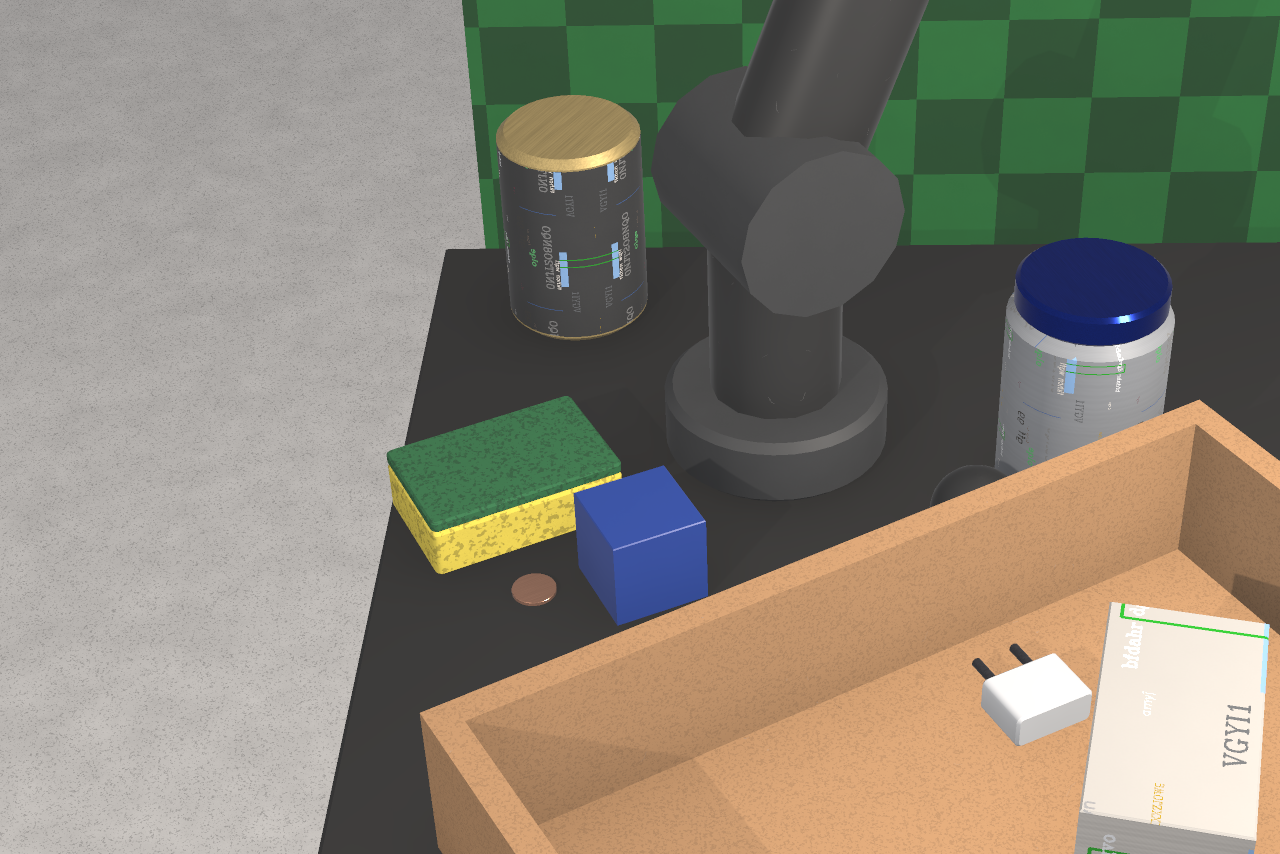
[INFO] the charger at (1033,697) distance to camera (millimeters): 918
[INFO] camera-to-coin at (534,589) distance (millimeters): 1010
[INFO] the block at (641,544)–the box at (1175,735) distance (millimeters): 258
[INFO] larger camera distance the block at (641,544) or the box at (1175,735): block
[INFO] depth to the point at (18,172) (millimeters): 3093
